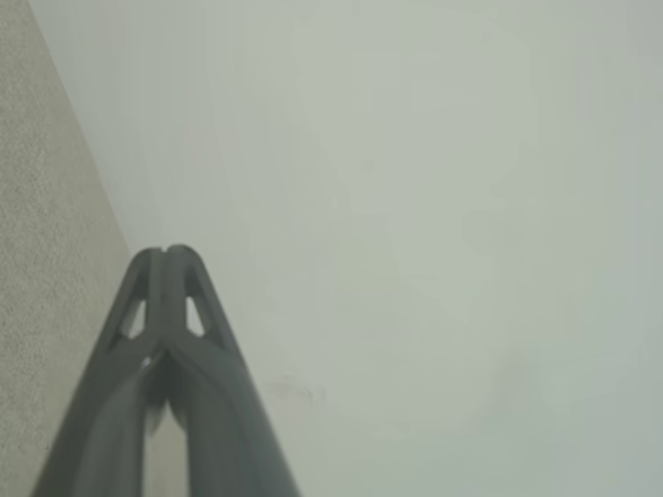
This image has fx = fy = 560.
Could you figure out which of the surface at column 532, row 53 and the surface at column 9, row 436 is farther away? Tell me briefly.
It's the surface at column 532, row 53.
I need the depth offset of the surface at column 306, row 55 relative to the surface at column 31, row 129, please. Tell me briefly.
26.1 cm behind.
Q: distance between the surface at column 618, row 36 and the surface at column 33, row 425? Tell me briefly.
My estimate is 58.7 cm.
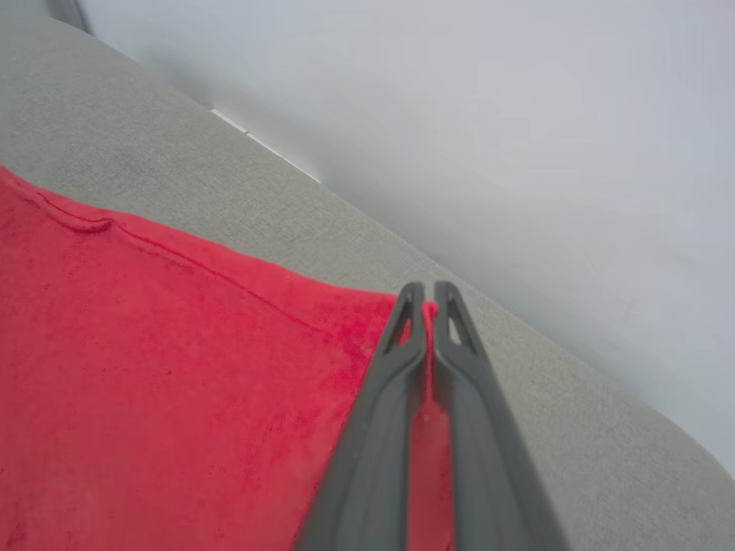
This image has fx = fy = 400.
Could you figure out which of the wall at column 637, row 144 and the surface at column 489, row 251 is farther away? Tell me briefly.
It's the surface at column 489, row 251.
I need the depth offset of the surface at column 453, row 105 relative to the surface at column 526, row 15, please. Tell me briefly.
10.4 cm behind.
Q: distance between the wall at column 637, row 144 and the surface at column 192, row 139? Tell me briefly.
My estimate is 47.8 cm.
